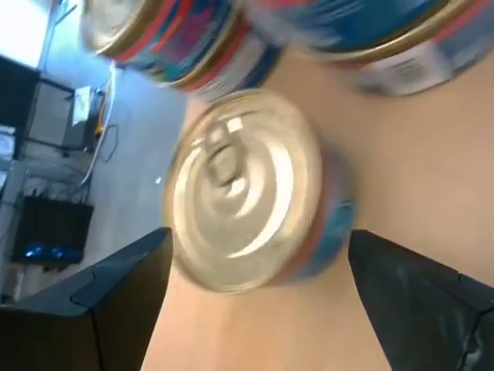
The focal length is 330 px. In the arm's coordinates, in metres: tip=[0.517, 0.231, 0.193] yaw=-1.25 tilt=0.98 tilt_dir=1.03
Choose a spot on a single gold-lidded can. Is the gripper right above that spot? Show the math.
Single gold-lidded can: pixel (243, 191)
Going straight down, the gripper lands at: (274, 249)
Offset right in the image ≈ -0.010 m
Offset up in the image ≈ 0.023 m
Image right, in the arm's axes = (cos(yaw), sin(yaw)) = (cos(-1.25), sin(-1.25)) = (0.315, -0.949)
Image up, in the arm's axes = (-sin(yaw), cos(yaw)) = (0.949, 0.315)
Move = offset right × image right + offset up × image up = -0.010 × (0.315, -0.949) + 0.023 × (0.949, 0.315) = (0.019, 0.017) m
New position = tip + move = (0.517, 0.231) + (0.019, 0.017) = (0.536, 0.248) m
Length of the move = √(0.019² + 0.017²) = 0.025 m
Lined up (within 0.02 m)? 0.025 ≥ 0.02, so no
